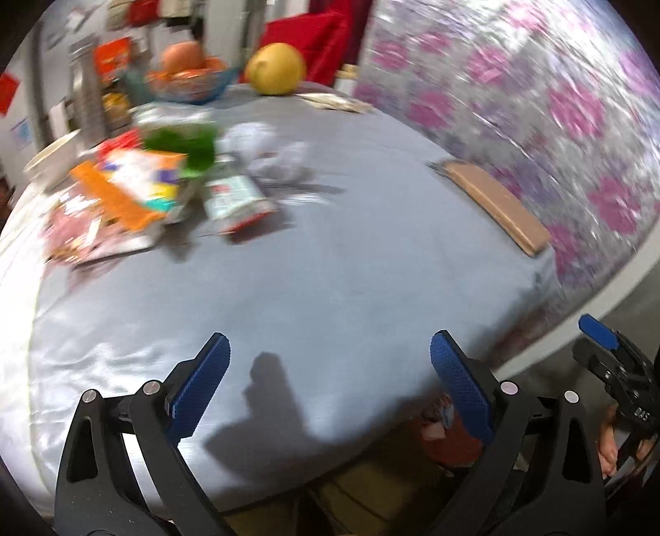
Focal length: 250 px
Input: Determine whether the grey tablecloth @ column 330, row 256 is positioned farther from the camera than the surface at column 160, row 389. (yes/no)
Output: yes
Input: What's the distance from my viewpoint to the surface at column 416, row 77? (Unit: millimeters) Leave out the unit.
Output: 480
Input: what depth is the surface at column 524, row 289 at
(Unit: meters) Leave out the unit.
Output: 0.203
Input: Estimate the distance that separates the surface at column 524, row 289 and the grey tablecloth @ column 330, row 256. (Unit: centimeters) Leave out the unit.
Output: 20.0
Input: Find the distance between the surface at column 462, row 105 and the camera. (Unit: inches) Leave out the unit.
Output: 16.7
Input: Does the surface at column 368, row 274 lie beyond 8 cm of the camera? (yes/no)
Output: yes
